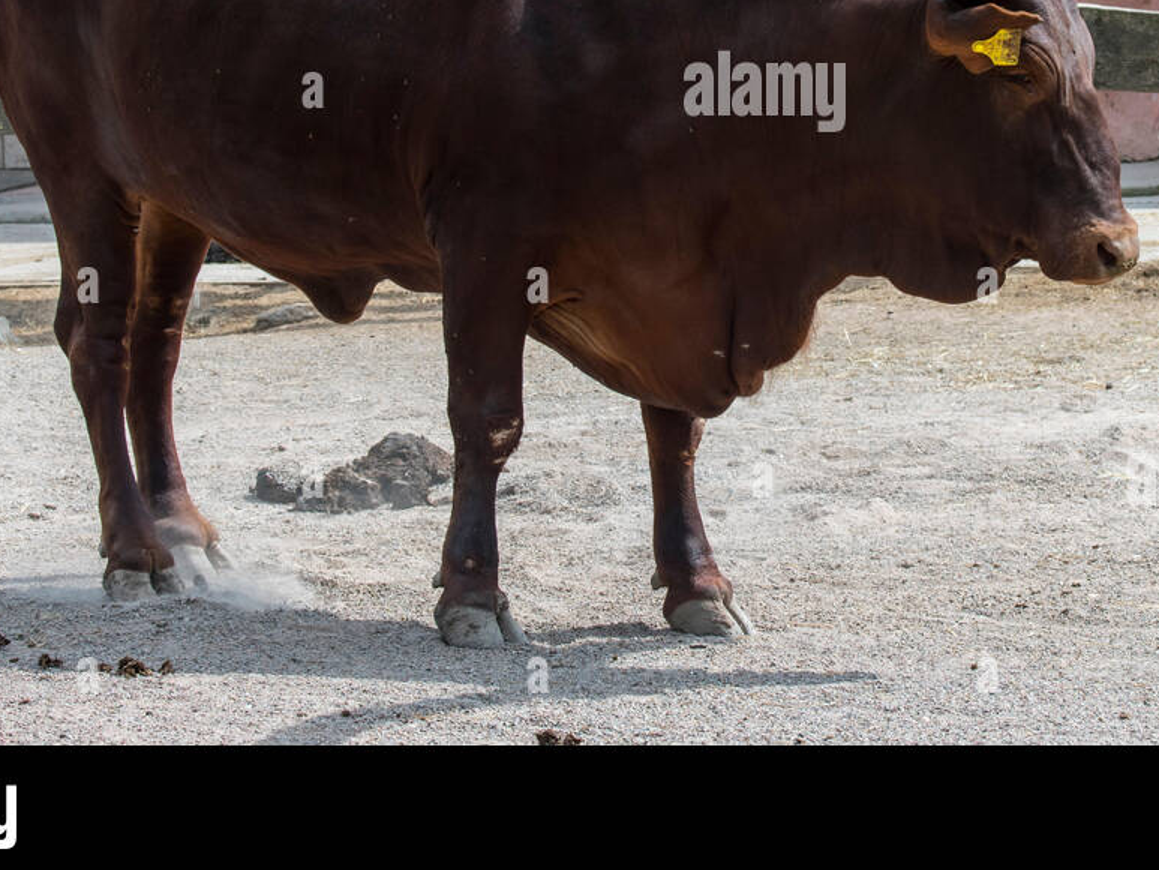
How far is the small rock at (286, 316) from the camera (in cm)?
722.3
